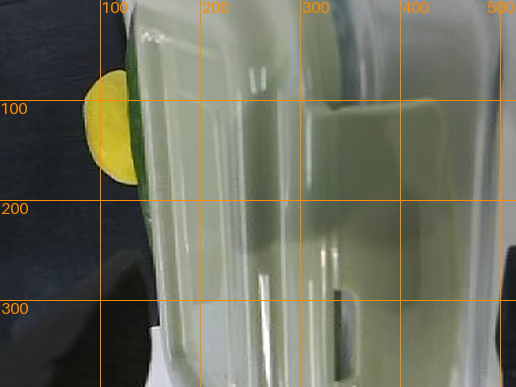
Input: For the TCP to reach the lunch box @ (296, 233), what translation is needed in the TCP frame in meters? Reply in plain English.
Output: To touch the lunch box @ (296, 233), the robot must shift its gripper 0.004m to the left, 0.012m up and 0.001m forward.
